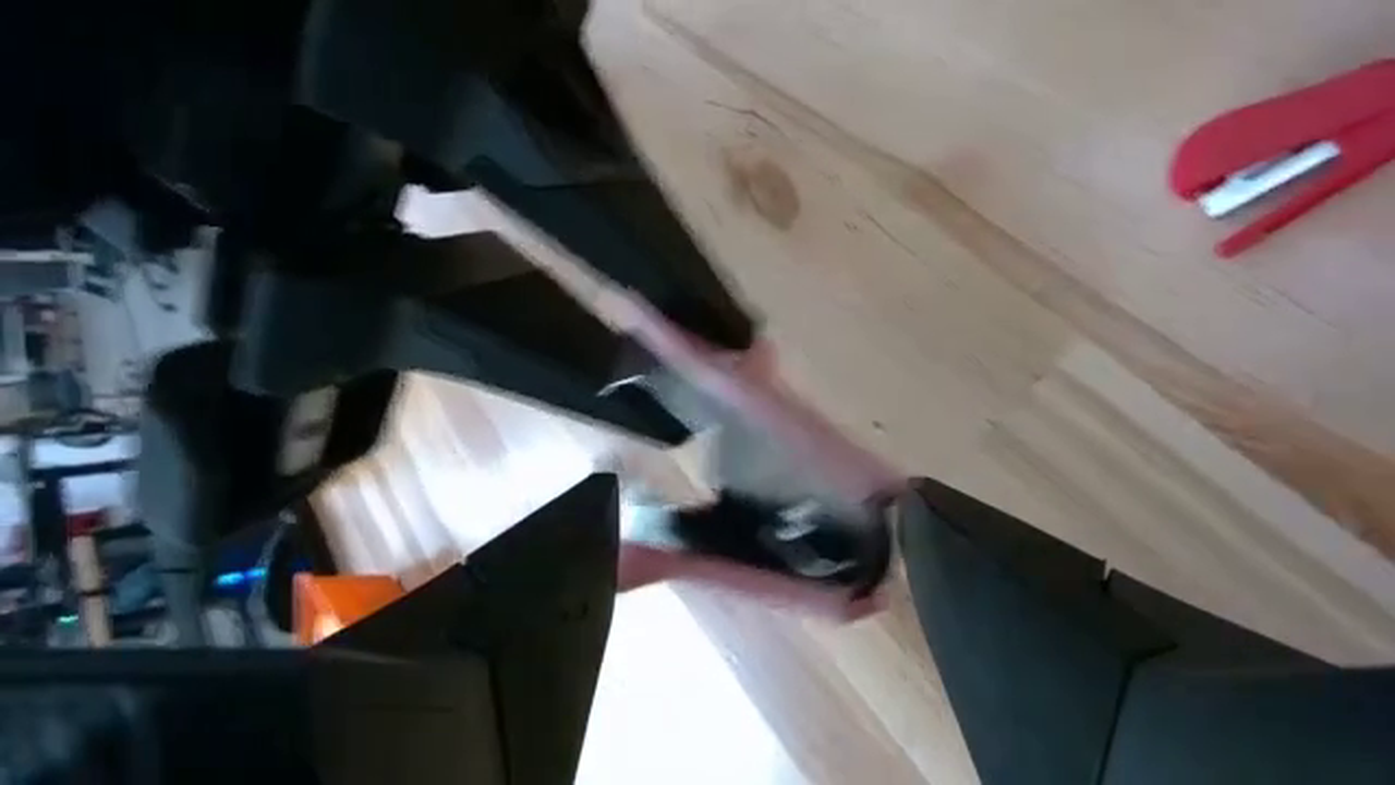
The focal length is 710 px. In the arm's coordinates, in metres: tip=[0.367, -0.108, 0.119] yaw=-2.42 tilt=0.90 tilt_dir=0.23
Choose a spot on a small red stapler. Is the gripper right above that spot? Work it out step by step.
Small red stapler: at (1315, 131)
Going straight down, the gripper lands at: (770, 521)
Gap right in the picture: about 0.056 m
Gap up in the picture: about 0.069 m
Picture right, in the arm's axes = (cos(yaw), sin(yaw)) = (cos(-2.42), sin(-2.42)) = (-0.751, -0.661)
Picture up, in the arm's axes = (-sin(yaw), cos(yaw)) = (0.661, -0.751)
Move = gap right * picture right + gap up * picture up = 0.056 * (-0.751, -0.661) + 0.069 * (0.661, -0.751) = (0.004, -0.089) m
Target = tip + move = (0.367, -0.108) + (0.004, -0.089) = (0.371, -0.197) m
Distance to move = sqrt(0.004^2 + (-0.089)^2) = 0.089 m
Lined up (within 0.02 m)? 0.089 >= 0.02, so no
